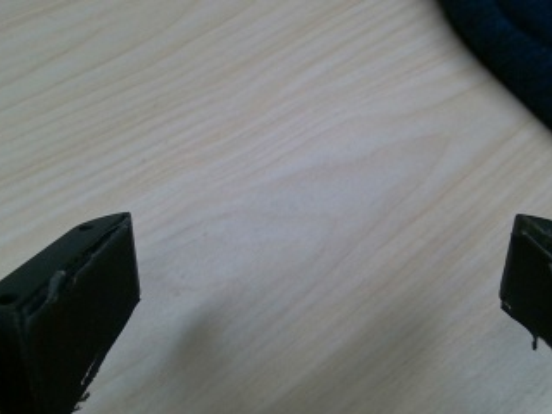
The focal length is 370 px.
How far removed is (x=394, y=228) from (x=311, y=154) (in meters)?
0.040

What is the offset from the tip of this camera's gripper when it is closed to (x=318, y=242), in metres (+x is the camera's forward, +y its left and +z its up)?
(0.009, -0.001, -0.005)

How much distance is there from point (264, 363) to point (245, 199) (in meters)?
0.053

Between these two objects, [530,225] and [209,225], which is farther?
[209,225]

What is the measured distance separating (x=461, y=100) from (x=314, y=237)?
0.277 ft

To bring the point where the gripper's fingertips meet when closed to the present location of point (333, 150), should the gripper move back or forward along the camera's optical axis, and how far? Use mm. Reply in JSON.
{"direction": "forward", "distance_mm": 25}

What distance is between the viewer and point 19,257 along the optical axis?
0.121 metres

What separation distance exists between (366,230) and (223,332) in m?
0.055

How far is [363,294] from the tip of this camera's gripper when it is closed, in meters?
0.024

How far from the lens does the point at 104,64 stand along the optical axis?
161 millimetres

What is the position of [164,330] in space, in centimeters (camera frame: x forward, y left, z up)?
(11.0, 3.3, -3.6)

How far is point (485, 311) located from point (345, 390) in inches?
1.88

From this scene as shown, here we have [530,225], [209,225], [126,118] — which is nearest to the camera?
[530,225]

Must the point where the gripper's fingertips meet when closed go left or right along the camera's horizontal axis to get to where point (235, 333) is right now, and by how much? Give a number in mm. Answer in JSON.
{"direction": "left", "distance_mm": 25}

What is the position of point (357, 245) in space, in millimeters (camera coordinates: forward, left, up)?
(120, -26, -13)

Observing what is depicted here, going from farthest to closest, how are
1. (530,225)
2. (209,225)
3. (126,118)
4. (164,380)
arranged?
(126,118)
(209,225)
(164,380)
(530,225)

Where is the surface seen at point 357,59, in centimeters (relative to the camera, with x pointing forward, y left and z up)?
(15.9, -3.5, 6.3)

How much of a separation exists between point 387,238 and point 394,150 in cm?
3.5

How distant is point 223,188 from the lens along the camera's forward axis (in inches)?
5.17

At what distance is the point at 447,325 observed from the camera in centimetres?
10.8

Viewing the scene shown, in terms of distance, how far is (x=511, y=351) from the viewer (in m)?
0.104

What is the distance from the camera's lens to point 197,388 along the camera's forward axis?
10.3 centimetres

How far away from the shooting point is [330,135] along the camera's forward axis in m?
0.141

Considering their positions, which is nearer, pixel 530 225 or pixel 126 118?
pixel 530 225

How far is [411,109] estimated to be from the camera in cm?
14.5

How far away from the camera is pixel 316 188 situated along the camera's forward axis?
0.130 m
